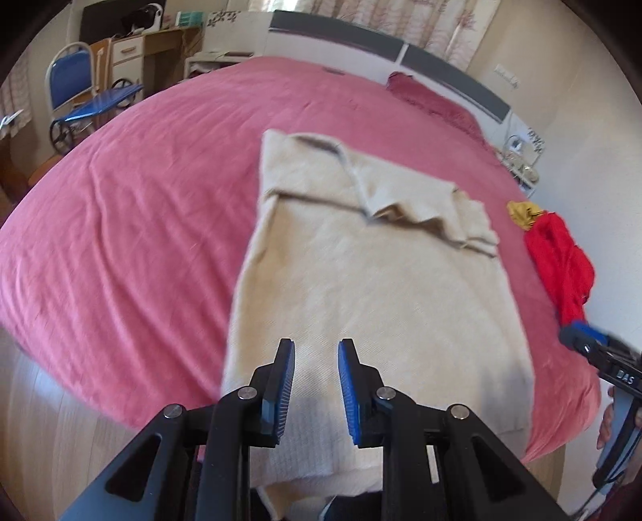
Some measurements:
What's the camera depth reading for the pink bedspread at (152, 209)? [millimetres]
roughly 248 mm
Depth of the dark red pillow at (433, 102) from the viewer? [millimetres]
roughly 1081 mm
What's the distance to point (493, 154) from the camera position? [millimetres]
roughly 1016 mm
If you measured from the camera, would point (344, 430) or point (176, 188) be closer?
point (344, 430)
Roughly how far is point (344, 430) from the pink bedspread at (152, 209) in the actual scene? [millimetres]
roughly 318 mm
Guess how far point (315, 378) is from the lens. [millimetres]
roughly 200 mm
